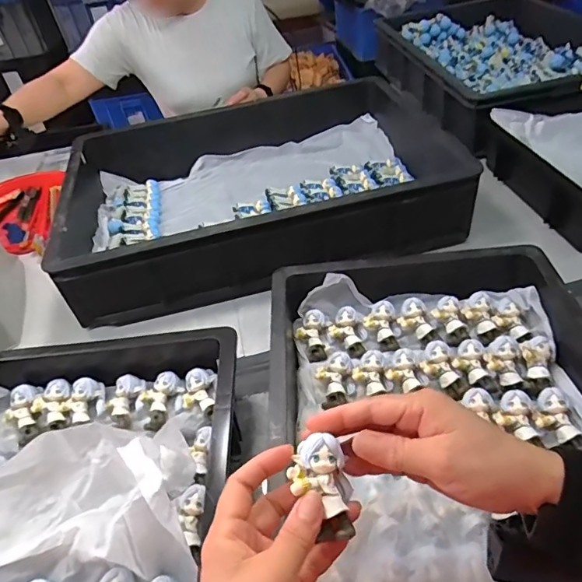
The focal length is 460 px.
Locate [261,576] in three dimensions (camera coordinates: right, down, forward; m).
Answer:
(-0.016, 0.148, 0.240)

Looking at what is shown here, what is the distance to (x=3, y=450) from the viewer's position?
1.603 ft

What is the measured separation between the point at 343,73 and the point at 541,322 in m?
1.955

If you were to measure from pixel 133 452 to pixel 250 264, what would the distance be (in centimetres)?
35.0

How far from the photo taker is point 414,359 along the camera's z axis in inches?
19.22

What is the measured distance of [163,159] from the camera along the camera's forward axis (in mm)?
882

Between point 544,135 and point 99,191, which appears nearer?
point 544,135

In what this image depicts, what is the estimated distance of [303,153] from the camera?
35.42 inches

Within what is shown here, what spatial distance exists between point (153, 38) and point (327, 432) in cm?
105.2

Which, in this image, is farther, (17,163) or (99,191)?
(17,163)

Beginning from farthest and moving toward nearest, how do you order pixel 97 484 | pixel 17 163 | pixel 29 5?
pixel 29 5
pixel 17 163
pixel 97 484

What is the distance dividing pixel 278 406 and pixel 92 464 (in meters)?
0.165

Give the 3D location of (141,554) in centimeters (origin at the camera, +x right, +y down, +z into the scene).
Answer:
(-11.5, 20.4, 35.8)

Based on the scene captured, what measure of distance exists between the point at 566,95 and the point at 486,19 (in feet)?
1.495

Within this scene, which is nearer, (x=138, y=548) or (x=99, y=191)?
(x=138, y=548)

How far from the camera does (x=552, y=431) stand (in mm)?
425

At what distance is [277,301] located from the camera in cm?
51.5

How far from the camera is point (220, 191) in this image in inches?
33.29

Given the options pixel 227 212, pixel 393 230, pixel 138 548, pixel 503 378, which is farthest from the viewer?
pixel 227 212

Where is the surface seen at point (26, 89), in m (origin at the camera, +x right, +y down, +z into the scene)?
(-0.561, -0.426, 0.980)

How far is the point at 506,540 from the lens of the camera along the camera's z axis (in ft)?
1.010

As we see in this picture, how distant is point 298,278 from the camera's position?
549 millimetres

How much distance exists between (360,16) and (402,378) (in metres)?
1.811
